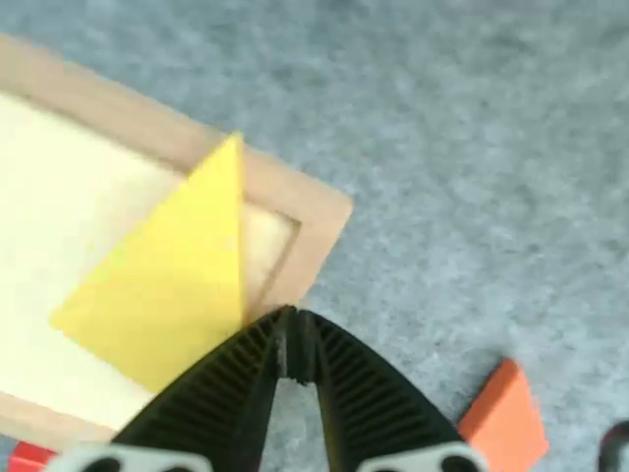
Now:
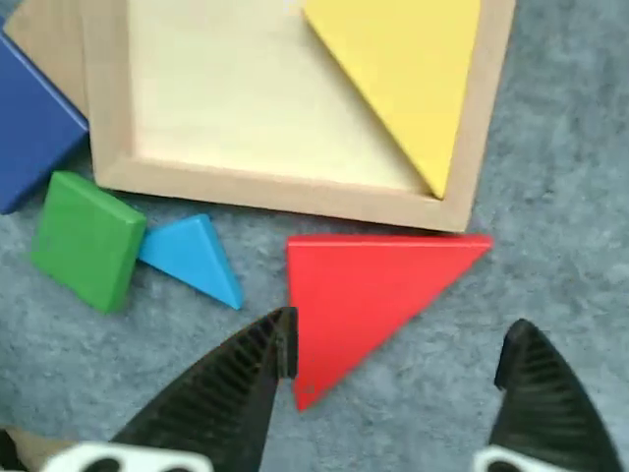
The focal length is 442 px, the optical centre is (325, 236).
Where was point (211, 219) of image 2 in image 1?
out of view
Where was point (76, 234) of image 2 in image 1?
out of view
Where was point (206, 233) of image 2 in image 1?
out of view
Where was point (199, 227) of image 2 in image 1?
out of view
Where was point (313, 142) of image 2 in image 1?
[55, 385]
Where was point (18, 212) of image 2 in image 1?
out of view
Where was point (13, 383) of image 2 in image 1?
out of view
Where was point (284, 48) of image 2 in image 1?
[40, 306]
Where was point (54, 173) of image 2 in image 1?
out of view
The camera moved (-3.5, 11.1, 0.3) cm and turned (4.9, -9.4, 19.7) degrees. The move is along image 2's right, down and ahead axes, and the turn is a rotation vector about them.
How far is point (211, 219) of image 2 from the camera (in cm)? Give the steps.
Same point in image 1: out of view, so can't triangulate
Depth ≈ 15.4 cm
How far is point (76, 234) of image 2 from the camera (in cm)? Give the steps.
Same point in image 1: out of view, so can't triangulate
Depth ≈ 14.5 cm
